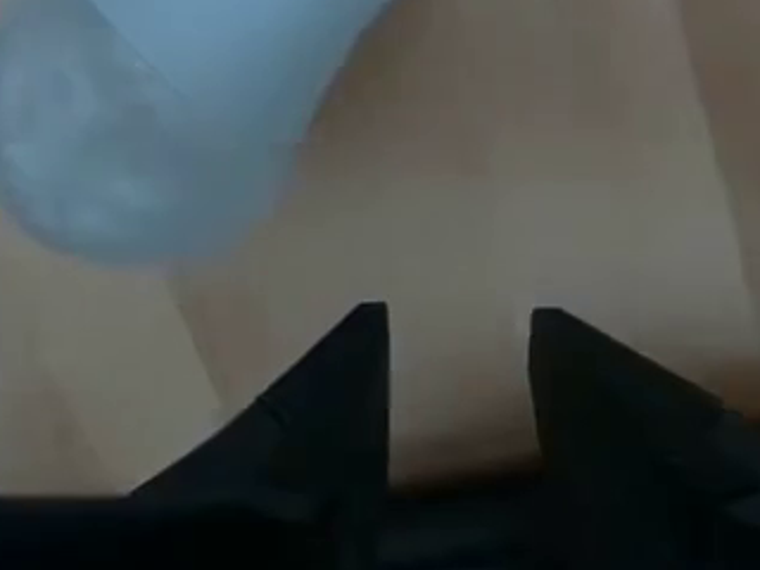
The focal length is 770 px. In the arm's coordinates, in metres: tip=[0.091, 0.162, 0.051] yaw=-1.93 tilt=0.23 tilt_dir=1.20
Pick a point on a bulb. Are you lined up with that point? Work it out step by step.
Bulb: pixel (153, 70)
Going straight down, the gripper lands at: (502, 170)
Error right in the image ~ -0.054 m
Error up in the image ~ 0.030 m
Image right, in the arm's axes = (cos(yaw), sin(yaw)) = (cos(-1.93), sin(-1.93)) = (-0.352, -0.936)
Image up, in the arm's axes = (-sin(yaw), cos(yaw)) = (0.936, -0.352)
Move = error right * image right + error up * image up = -0.054 * (-0.352, -0.936) + 0.030 * (0.936, -0.352) = (0.047, 0.040) m
Goal = tip + move = (0.091, 0.162) + (0.047, 0.040) = (0.138, 0.202) m
Distance to move = sqrt(0.047**2 + 0.040**2) = 0.062 m
Lined up (within 0.02 m)? 0.062 >= 0.02, so no
